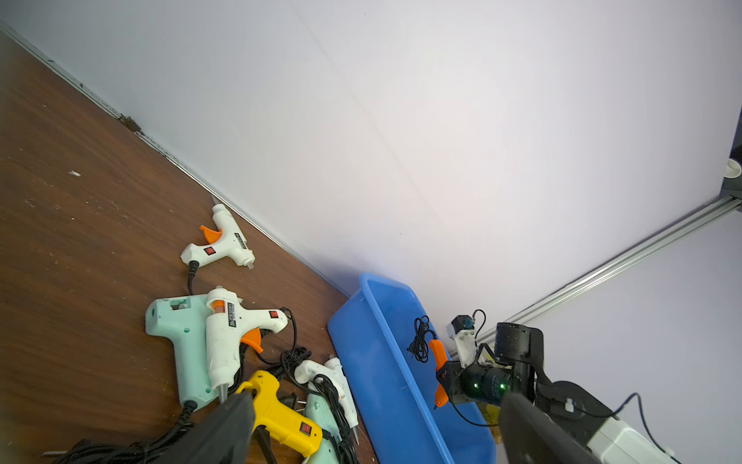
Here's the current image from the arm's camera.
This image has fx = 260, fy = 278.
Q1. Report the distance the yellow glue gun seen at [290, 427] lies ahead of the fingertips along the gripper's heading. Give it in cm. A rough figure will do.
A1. 12 centimetres in the pointing direction.

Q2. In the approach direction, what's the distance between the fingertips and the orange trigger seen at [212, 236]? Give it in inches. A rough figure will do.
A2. Still 12 inches.

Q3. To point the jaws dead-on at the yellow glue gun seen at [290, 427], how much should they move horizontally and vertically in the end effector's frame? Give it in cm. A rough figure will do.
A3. The gripper should go 9 centimetres to the left and 21 centimetres down.

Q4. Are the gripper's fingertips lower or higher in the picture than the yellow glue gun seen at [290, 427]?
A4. The gripper's fingertips are higher in the picture.

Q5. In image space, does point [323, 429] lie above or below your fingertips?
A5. Point [323, 429] appears below the fingertips in the frame.

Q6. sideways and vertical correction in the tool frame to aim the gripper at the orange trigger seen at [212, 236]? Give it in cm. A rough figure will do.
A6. The in-plane displacement from the gripper axis to the orange trigger seen at [212, 236] amounts to 24 centimetres to the left and 7 centimetres down.

